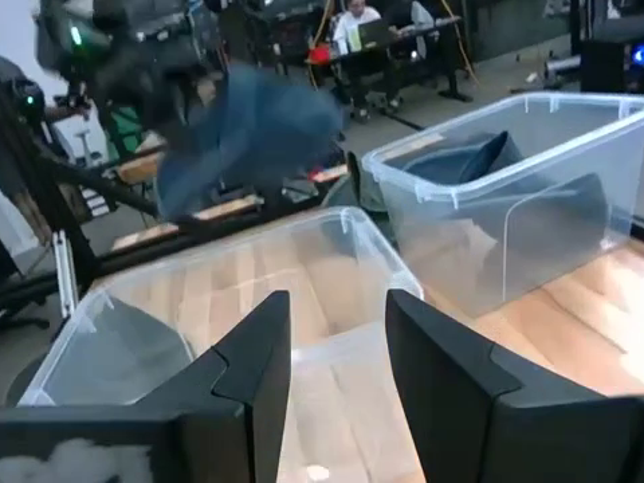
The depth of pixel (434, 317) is 9 centimetres.
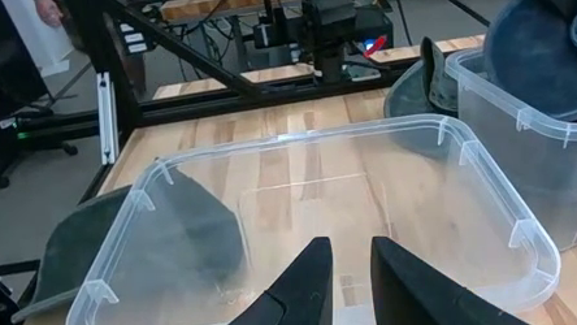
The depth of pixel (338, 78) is 74 centimetres.
